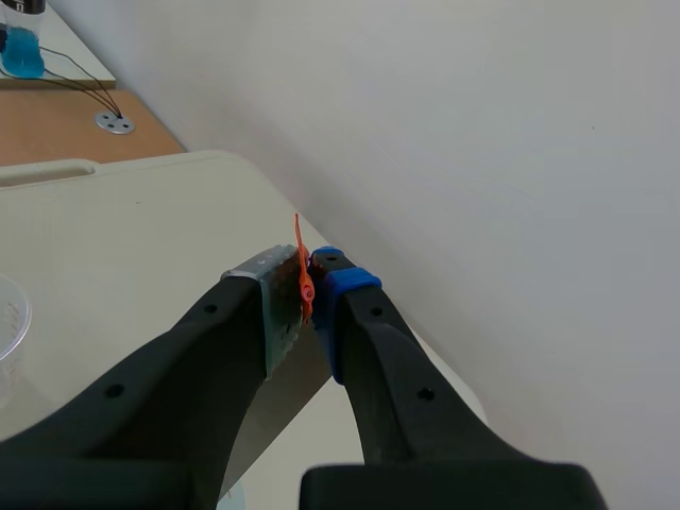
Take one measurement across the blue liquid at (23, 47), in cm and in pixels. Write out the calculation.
Physical size ~ 8.9 cm
Endpoints: (23, 29), (23, 77)
Size in the image = 77 - 29 = 48 px
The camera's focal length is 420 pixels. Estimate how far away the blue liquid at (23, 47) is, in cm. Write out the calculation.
Distance = focal length * physical size / size in the image = 420 * 8.9 / 48 = 77.9 cm
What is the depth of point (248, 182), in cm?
61.7
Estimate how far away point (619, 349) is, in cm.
56.8
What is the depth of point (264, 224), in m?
0.574
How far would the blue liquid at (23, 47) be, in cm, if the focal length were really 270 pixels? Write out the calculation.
Distance = focal length * physical size / size in the image = 270 * 8.9 / 48 = 50.1 cm
